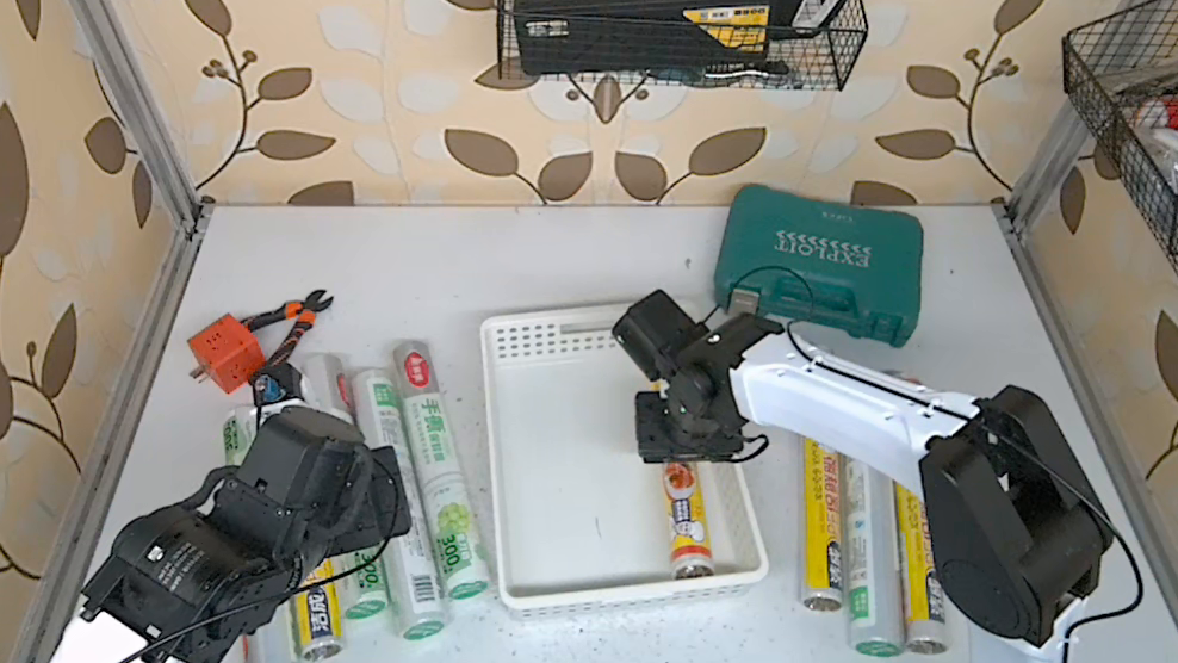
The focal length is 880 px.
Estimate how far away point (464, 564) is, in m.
0.862
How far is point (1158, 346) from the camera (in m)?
1.010
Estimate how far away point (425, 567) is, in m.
0.865
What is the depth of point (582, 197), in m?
1.263
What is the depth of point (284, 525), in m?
0.518
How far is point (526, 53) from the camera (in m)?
0.873
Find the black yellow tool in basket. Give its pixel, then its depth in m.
(717, 16), 0.824 m
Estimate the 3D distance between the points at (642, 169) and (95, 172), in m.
0.693
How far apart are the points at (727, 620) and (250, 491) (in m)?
0.536
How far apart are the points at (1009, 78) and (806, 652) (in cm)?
73.7
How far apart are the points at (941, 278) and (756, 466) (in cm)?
39.8
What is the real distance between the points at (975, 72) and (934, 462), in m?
0.752
